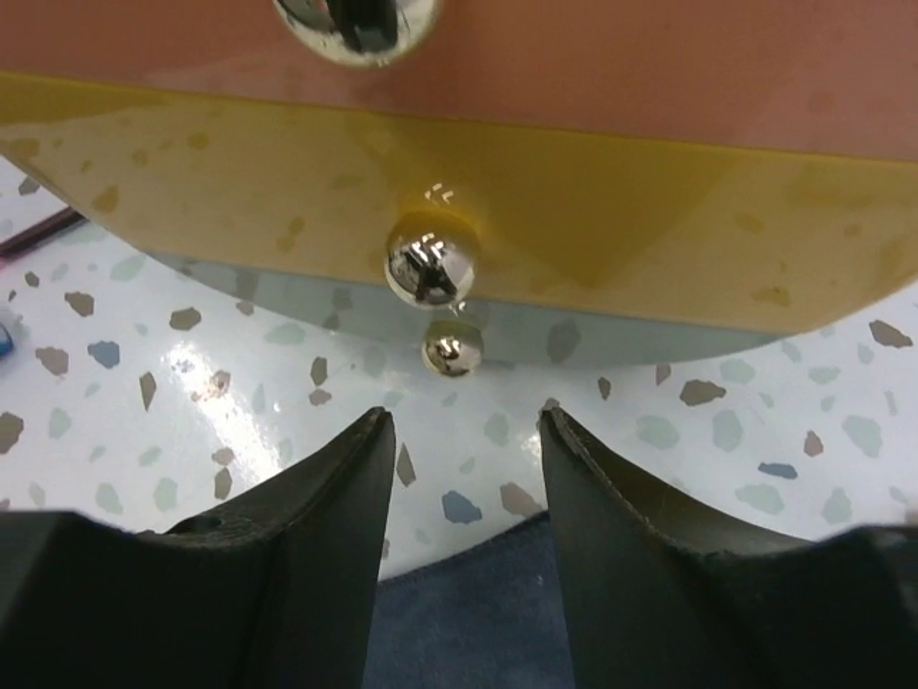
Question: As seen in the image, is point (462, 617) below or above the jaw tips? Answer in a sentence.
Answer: In the image, point (462, 617) is below the jaw tips.

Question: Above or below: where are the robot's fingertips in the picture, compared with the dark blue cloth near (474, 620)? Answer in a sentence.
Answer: The robot's fingertips appear above the dark blue cloth near (474, 620) in the picture.

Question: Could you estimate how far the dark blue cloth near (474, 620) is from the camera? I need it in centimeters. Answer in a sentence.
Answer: It's roughly 22cm from the lens.

